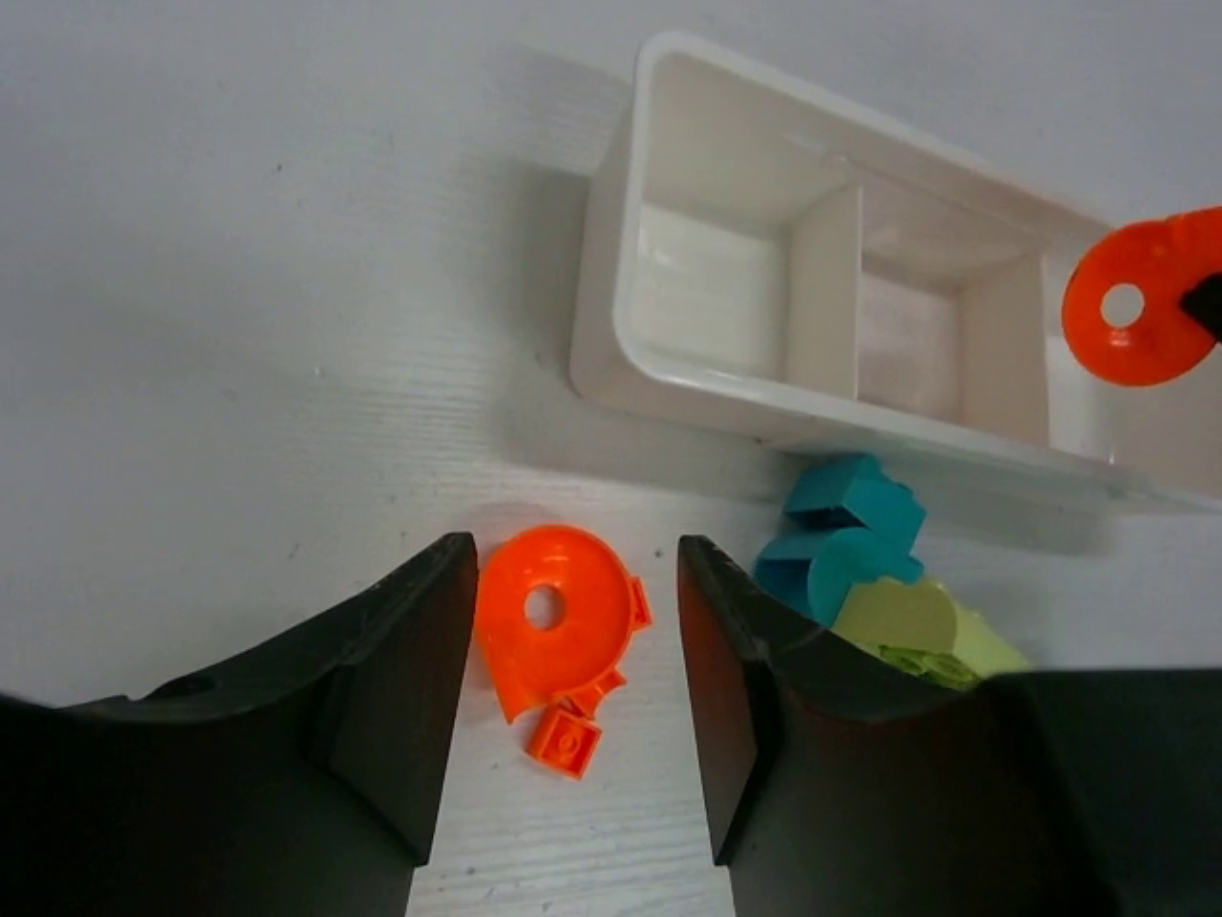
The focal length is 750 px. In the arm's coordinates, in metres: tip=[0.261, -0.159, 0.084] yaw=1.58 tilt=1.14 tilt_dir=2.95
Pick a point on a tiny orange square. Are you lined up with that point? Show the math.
Tiny orange square: at (566, 738)
Going straight down, the gripper lands at: (506, 571)
Offset right in the image ≈ 0.023 m
Offset up in the image ≈ -0.047 m
Image right, in the arm's axes = (cos(yaw), sin(yaw)) = (cos(1.58), sin(1.58)) = (-0.009, 1.000)
Image up, in the arm's axes = (-sin(yaw), cos(yaw)) = (-1.000, -0.009)
Move = offset right × image right + offset up × image up = 0.023 × (-0.009, 1.000) + (-0.047) × (-1.000, -0.009) = (0.047, 0.023) m
Target = tip + move = (0.261, -0.159) + (0.047, 0.023) = (0.308, -0.136) m
Distance to move = √(0.047² + 0.023²) = 0.052 m
Lined up (within 0.02 m)? 0.052 ≥ 0.02, so no
